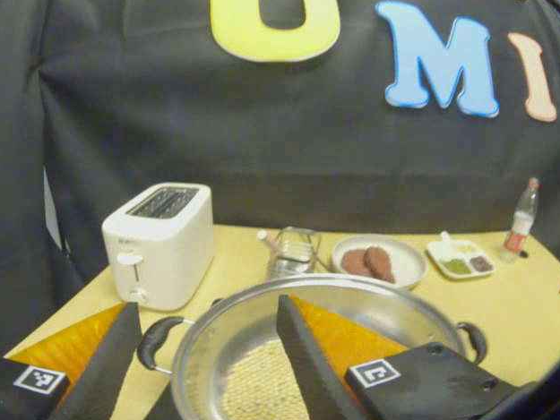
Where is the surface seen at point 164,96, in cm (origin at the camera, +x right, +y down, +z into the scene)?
(-26.8, -31.3, 59.8)

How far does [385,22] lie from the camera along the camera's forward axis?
0.51m

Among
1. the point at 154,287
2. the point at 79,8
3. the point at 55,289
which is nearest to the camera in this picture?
the point at 154,287

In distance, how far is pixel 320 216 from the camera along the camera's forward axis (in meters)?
0.72

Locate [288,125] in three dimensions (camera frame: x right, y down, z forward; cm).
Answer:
(2.5, -21.4, 62.8)

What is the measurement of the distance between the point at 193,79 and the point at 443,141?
0.62 m

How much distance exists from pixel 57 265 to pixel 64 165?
381 mm

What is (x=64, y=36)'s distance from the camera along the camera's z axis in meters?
0.50

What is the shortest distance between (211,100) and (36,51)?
0.61 metres

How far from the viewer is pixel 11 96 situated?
465 millimetres

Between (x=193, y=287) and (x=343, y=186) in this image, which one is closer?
(x=193, y=287)

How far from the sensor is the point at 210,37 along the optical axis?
0.53m

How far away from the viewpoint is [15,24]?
382 mm

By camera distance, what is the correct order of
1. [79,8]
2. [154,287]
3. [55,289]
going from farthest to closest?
[55,289], [79,8], [154,287]

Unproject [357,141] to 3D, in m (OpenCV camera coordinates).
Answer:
(0.188, -0.173, 0.638)

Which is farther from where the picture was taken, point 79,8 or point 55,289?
point 55,289

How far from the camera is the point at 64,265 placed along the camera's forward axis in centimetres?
73.4

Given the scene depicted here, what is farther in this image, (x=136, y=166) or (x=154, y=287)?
(x=136, y=166)

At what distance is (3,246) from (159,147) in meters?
0.56

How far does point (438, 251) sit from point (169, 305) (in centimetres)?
59.0

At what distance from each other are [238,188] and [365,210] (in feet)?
1.06

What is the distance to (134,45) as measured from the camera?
0.53m

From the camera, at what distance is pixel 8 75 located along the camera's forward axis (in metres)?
0.43
